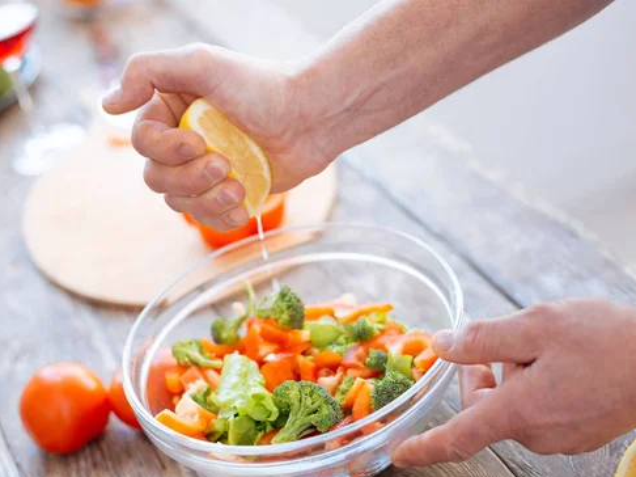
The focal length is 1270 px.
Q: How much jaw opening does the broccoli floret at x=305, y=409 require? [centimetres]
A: Approximately 3.7 cm.
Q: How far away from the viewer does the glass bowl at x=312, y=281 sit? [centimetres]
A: Close to 101.4 cm.
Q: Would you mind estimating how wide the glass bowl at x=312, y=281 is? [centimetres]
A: My estimate is 25.6 cm.
